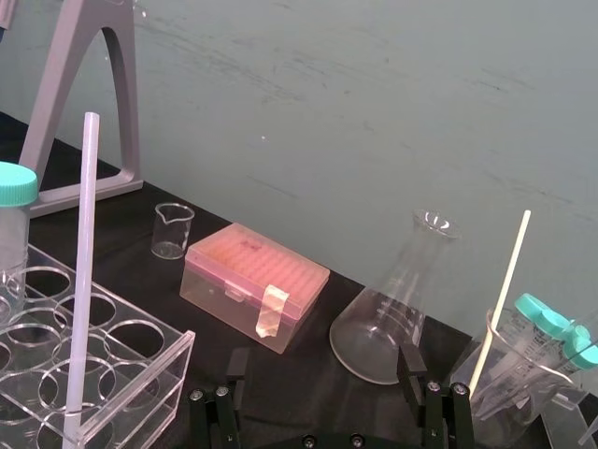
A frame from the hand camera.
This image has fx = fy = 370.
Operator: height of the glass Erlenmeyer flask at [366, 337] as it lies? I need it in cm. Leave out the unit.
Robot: 14.8
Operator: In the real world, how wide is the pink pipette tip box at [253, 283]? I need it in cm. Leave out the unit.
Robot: 11.6
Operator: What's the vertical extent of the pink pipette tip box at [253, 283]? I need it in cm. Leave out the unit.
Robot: 5.7
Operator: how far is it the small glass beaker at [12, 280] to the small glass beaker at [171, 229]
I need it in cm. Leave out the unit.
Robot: 16.5
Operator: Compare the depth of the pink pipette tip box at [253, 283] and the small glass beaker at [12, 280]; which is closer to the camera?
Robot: small glass beaker
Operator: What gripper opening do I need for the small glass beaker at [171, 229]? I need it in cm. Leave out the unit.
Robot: 3.6
